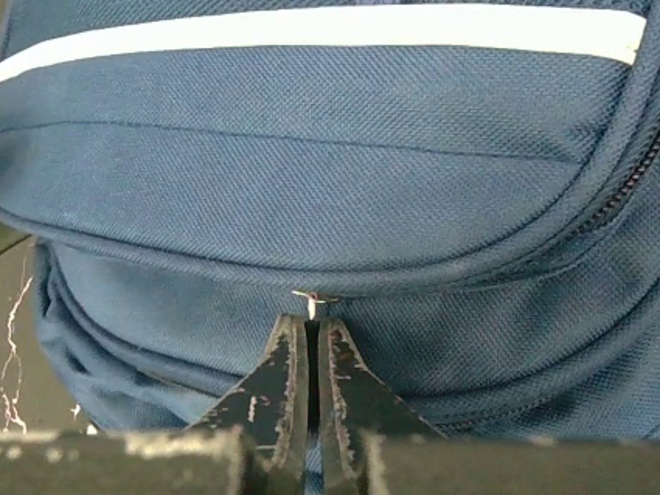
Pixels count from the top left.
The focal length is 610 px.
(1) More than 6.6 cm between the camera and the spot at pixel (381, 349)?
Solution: Yes.
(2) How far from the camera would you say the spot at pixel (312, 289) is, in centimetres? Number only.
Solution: 14.5
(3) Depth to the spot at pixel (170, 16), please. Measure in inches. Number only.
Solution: 7.0
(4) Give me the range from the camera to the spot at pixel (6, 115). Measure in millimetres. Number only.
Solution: 224
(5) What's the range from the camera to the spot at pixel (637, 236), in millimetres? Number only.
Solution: 139
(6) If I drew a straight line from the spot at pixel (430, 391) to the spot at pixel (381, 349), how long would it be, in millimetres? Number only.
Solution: 17
